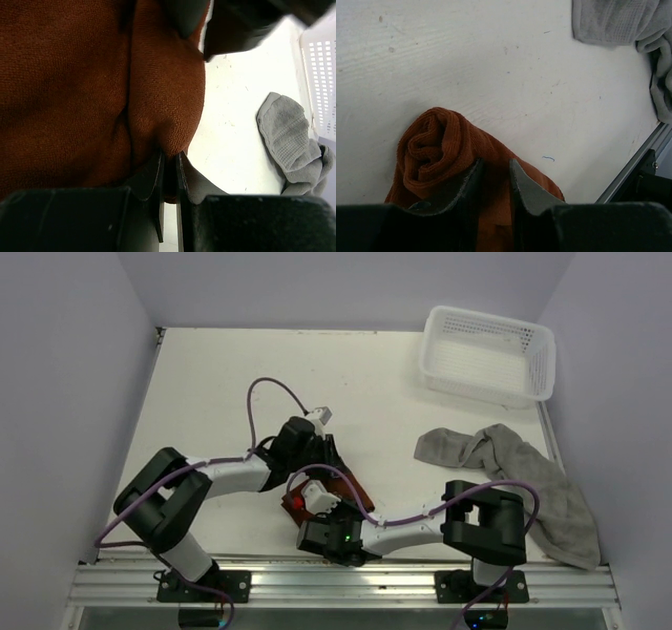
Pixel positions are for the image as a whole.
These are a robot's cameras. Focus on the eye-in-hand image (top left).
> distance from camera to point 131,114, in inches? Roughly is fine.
About 5 in
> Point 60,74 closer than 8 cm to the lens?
No
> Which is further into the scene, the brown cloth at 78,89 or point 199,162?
Point 199,162
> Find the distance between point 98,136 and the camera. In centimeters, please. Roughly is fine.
About 13 cm
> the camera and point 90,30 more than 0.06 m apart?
Yes
